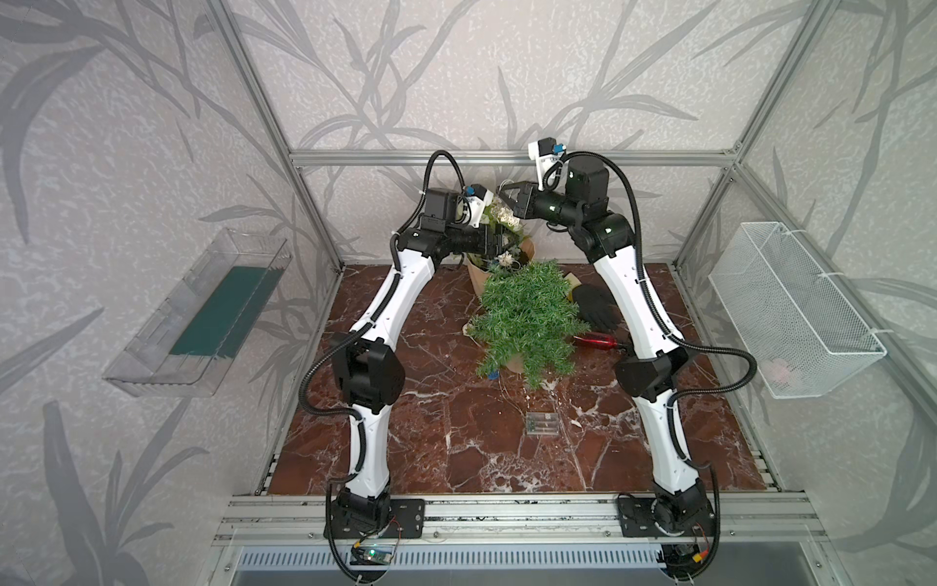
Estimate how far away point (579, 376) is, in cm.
96.9
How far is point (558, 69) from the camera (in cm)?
82.2
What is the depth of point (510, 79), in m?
0.840
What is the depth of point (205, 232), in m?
0.715
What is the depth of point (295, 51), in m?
0.786
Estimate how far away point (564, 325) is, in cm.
77.1
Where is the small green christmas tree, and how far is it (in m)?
(528, 324), 0.759 m
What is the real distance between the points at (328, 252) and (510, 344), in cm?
73.2
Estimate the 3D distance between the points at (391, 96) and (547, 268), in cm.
56.8
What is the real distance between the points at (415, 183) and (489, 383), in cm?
60.3
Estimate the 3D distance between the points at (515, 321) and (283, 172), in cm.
75.4
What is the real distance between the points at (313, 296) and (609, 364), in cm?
92.5
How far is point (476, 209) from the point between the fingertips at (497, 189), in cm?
6.6
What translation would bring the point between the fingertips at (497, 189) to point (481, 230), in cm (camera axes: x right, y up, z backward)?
-3.3, -8.0, -2.2
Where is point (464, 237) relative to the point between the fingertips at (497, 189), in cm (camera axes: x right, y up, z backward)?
-6.8, -9.7, -0.7
